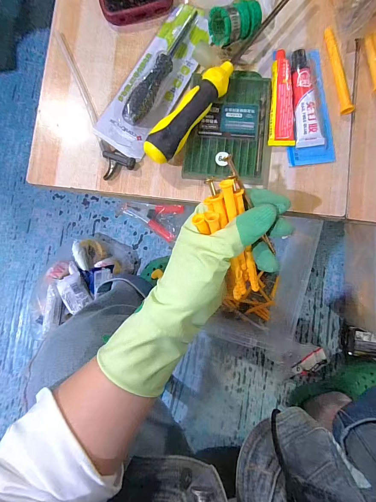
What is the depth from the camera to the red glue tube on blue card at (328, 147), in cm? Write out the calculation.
Edges: (307, 51), (321, 164)
Physical size across the view ≈ 12.0 cm
Size in the image = sqrt((321 - 307)^2 + (164 - 51)^2) = 114 px
Focal length ≈ 270 px
Depth = focal length * physical size / size in the image = 270 * 12.0 / 114 = 28.4 cm
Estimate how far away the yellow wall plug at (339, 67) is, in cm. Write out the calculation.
Edges: (328, 27), (348, 114)
Physical size across the view ≈ 9.5 cm
Size in the image = sqrt((348 - 328)^2 + (114 - 27)^2) = 89 px
Depth = focal length * physical size / size in the image = 270 * 9.5 / 89 = 28.8 cm
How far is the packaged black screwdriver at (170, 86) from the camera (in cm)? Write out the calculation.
Edges: (201, 9), (114, 149)
Physical size across the view ≈ 17.4 cm
Size in the image = sqrt((201 - 114)^2 + (149 - 9)^2) = 165 px
Depth = focal length * physical size / size in the image = 270 * 17.4 / 165 = 28.5 cm
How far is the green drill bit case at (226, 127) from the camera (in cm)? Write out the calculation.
Edges: (246, 71), (247, 184)
Physical size across the view ≈ 12.0 cm
Size in the image = sqrt((247 - 246)^2 + (184 - 71)^2) = 113 px
Depth = focal length * physical size / size in the image = 270 * 12.0 / 113 = 28.7 cm
